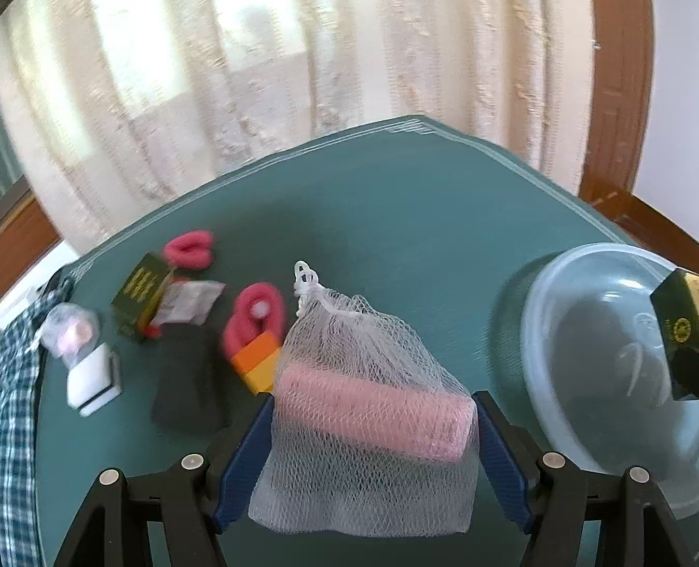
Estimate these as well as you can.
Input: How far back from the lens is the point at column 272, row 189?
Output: 43.7 cm.
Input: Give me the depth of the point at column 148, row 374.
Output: The point at column 148, row 374 sits about 24.8 cm away.
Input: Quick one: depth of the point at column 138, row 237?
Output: It's roughly 44.8 cm from the lens.
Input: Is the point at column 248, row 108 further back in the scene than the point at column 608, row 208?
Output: nope
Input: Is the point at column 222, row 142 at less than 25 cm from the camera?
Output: nope
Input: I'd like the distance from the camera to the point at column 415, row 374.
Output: About 11.4 cm.
